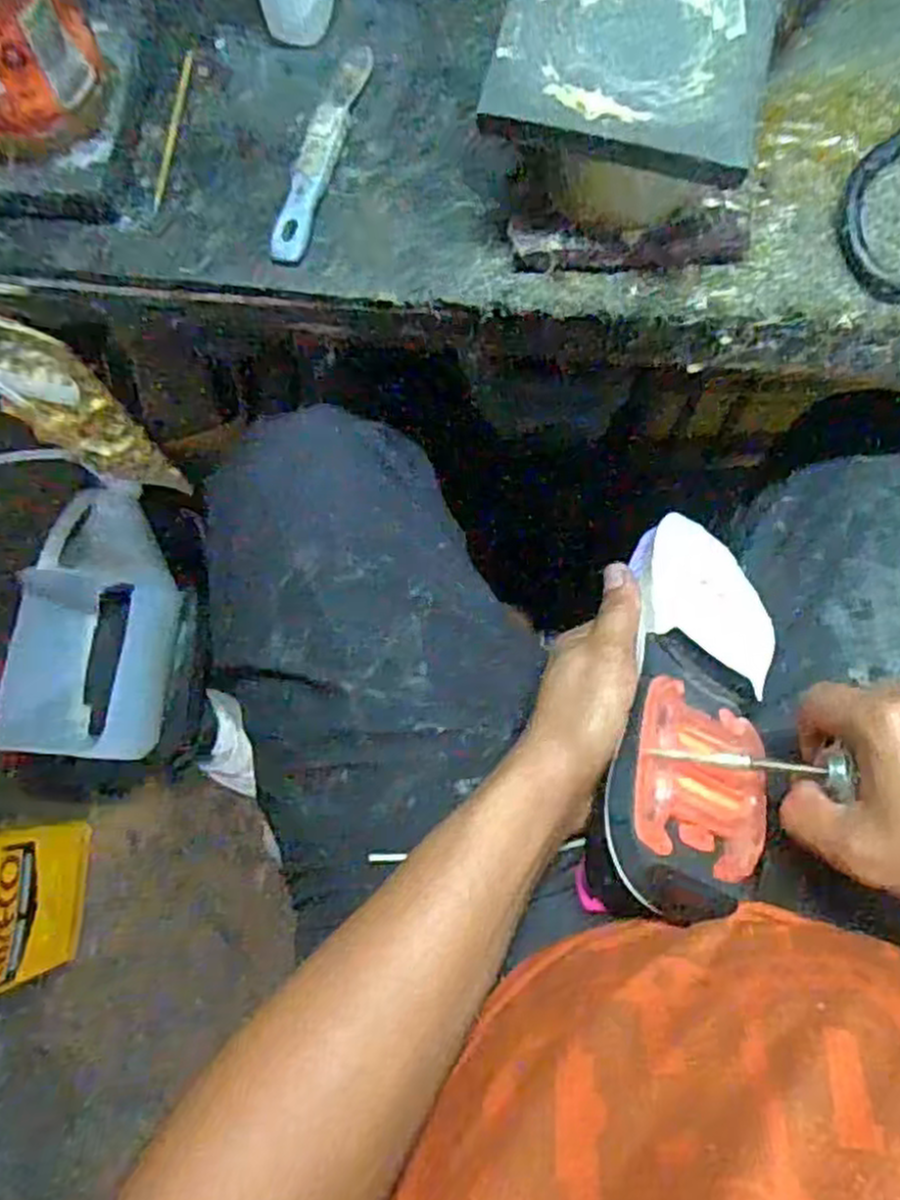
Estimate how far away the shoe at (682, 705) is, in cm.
41.2
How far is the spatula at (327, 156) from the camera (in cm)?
40.4
